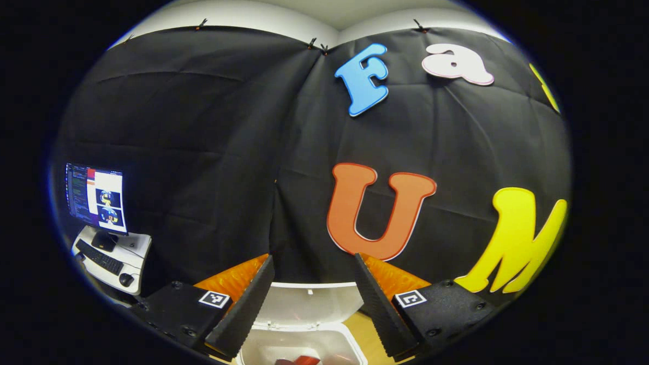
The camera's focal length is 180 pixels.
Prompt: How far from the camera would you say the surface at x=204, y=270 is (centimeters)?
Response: Approximately 62.3 centimeters.

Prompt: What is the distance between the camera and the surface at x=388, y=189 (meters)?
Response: Roughly 0.423 meters from the viewpoint.

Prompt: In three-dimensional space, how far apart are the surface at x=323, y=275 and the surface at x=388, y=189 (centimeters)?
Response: Somewhere around 40.1 centimeters.

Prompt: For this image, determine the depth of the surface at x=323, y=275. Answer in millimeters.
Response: The surface at x=323, y=275 sits about 532 millimeters away.

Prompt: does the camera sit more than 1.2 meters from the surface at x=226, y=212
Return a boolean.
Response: False

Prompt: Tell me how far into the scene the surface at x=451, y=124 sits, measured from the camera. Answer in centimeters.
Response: I'd estimate 32.0 centimeters.

